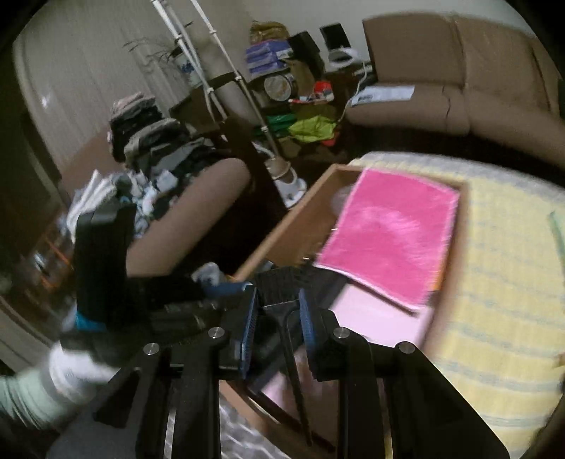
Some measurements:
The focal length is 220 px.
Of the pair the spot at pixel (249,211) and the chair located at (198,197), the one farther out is the spot at pixel (249,211).
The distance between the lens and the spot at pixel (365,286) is 23 centimetres.
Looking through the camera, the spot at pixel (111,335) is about 10 centimetres away.
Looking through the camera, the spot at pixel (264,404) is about 18 centimetres away.
